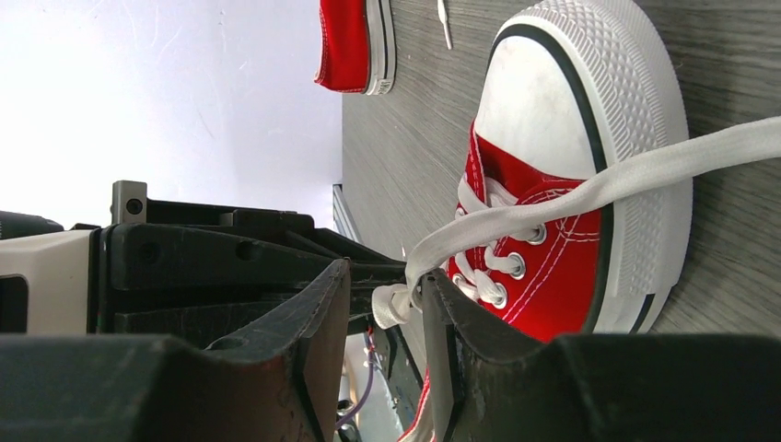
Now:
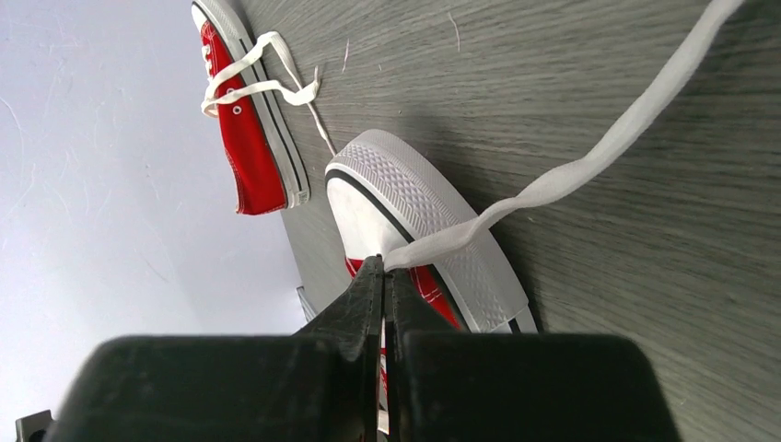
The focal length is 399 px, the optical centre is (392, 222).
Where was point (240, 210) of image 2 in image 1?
[319, 80]
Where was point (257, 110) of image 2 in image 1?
out of view
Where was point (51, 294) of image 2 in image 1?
[105, 116]
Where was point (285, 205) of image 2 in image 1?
[363, 90]
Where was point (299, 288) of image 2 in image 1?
[336, 185]
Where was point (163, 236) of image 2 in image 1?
[221, 91]
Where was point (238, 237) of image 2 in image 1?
[293, 115]
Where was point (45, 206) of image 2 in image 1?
[115, 24]
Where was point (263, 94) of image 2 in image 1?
out of view
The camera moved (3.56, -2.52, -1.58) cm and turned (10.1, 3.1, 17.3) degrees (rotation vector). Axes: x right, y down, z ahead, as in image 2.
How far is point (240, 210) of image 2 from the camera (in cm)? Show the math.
Match in image 1: (319, 80)
Lens distortion: small
Corrected for the turn = (319, 80) rotated by (-10.1, -3.1, -17.3) degrees = (272, 183)
Disparity in x = 272 − 240 = 32 px
Pixels from centre = 272 − 392 = -120 px
Depth = (focal length × move right − pixels from centre × move ahead) / disparity = (399 × 3.56 − (-120) × (-1.58)) / 32 = (1420.44 − 189.6) / 32 = 1230.84 / 32 = 38.5 cm
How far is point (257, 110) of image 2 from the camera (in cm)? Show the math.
Match in image 1: out of view, so can't triangulate
Depth by eye ≈ 39.6 cm
